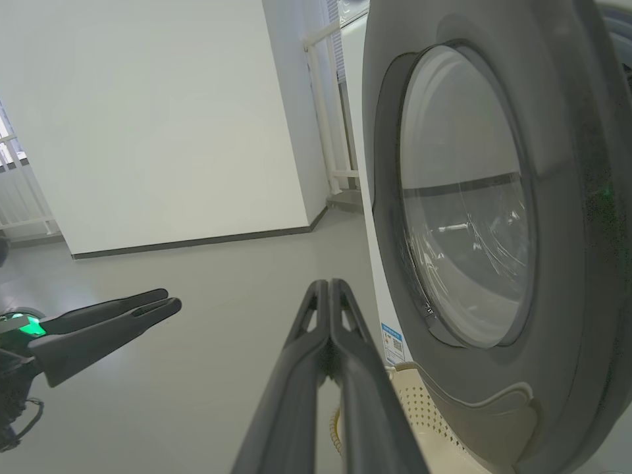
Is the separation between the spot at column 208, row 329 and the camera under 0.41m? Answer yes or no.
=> No
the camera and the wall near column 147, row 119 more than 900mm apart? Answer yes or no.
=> Yes
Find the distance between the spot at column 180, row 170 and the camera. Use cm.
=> ~177.3cm
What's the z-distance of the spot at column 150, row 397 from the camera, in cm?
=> ~77.2cm
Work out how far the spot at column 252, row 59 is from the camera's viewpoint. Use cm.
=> ~147.9cm
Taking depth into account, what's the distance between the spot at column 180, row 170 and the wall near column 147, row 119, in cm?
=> ~30.8cm
